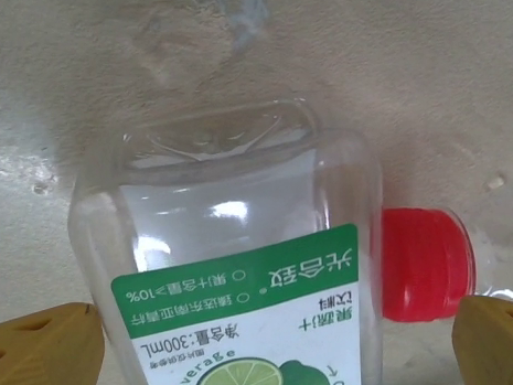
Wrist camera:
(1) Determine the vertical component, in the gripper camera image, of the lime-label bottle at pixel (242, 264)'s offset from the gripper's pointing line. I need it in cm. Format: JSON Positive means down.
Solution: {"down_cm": -1.4}
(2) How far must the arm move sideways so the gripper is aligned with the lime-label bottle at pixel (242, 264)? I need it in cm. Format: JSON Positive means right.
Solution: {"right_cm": -0.7}
